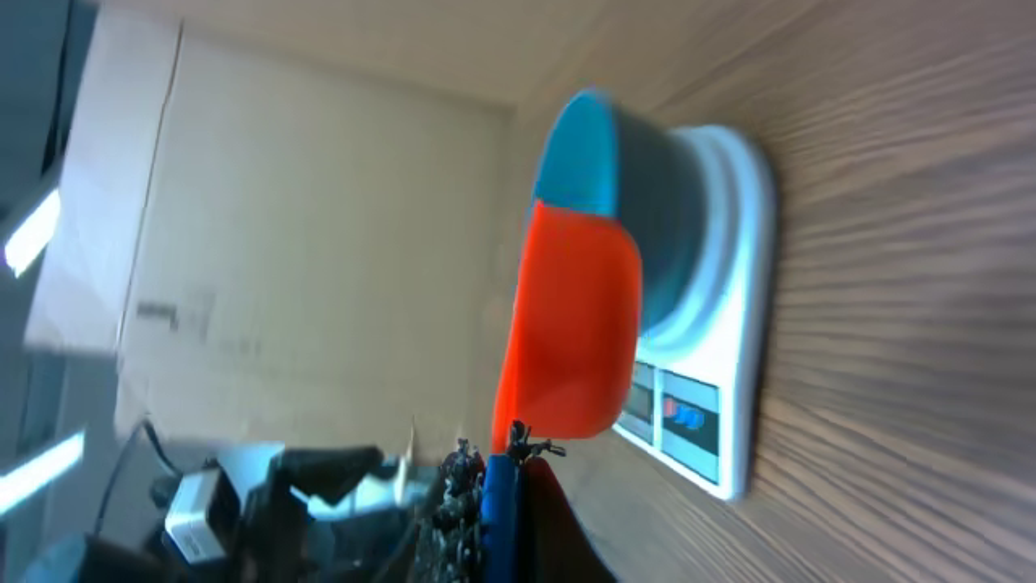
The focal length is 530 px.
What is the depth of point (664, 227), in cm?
27.8
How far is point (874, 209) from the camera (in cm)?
23.6
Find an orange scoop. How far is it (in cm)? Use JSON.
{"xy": [559, 350], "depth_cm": 12.3}
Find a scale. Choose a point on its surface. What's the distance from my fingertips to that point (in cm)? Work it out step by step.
Where the fingertips would meet: at (512, 482), depth ≈ 9.5 cm
Scale: at (688, 410), depth ≈ 31.8 cm
Forward = object depth − fingertip depth = 31.8 − 9.5 = 22.3 cm
Right of the fingertips ≈ 10.6 cm
Down from the fingertips ≈ 3.9 cm
Straight-line distance = √(forward² + right² + down²) = √(22.3² + 10.6² + 3.9²) = 25.0 cm
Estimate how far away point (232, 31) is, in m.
0.868
